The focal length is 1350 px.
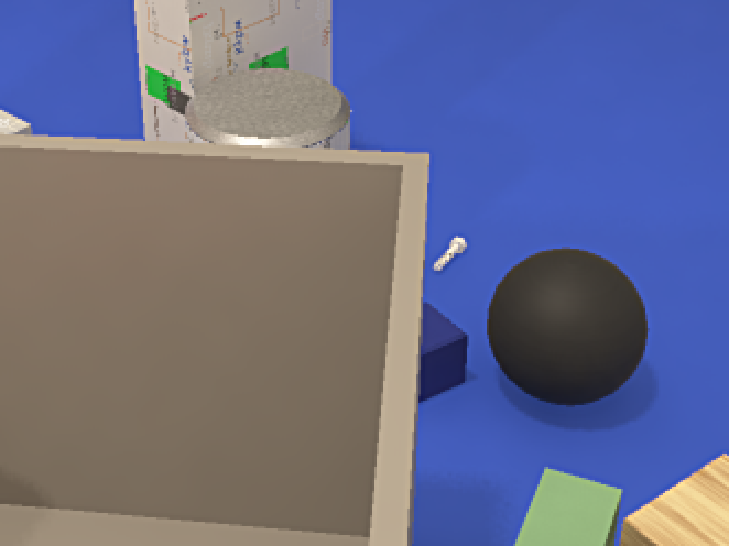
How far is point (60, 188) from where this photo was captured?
17.73 inches

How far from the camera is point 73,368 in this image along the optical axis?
0.496 meters

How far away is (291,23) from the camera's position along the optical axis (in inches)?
25.47

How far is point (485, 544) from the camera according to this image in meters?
0.536

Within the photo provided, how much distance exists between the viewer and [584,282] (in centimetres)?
56.6

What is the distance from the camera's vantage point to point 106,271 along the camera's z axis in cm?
46.9

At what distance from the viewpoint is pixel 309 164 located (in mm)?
438

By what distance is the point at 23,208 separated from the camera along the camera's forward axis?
45.6 centimetres

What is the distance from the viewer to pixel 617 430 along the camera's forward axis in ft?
1.940
